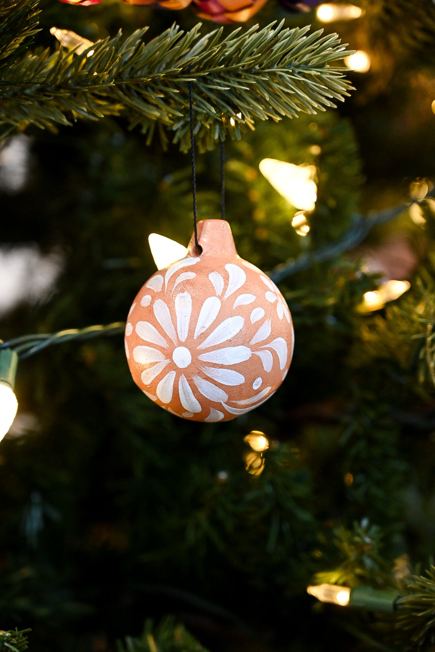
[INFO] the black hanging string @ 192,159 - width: 0.1 centimetres
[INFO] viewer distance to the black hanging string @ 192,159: 18.5 centimetres
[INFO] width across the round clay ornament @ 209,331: 6.7 centimetres
